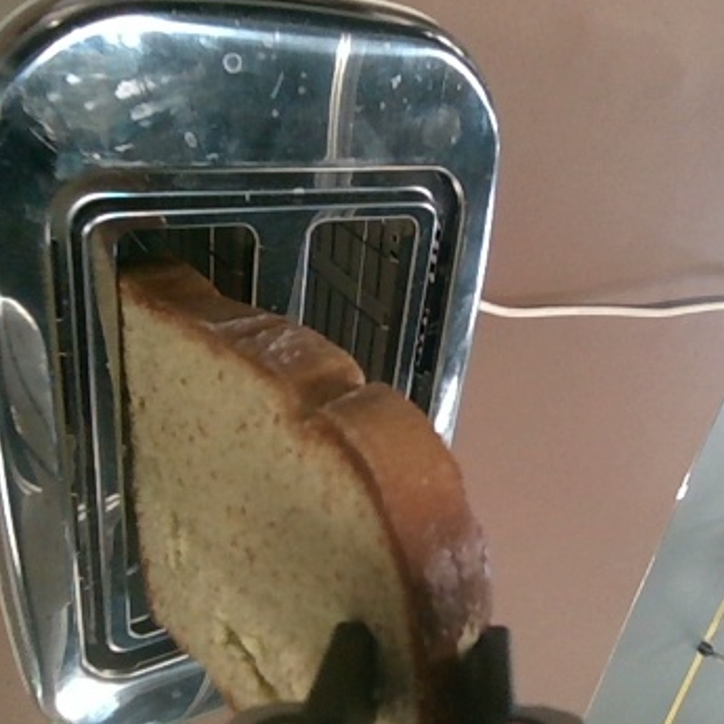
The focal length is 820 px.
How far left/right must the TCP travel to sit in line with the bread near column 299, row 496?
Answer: 2.6 cm left
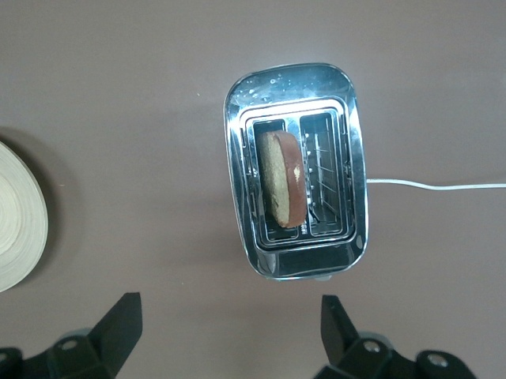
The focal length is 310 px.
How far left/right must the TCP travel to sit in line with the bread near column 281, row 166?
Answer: 3.9 cm right
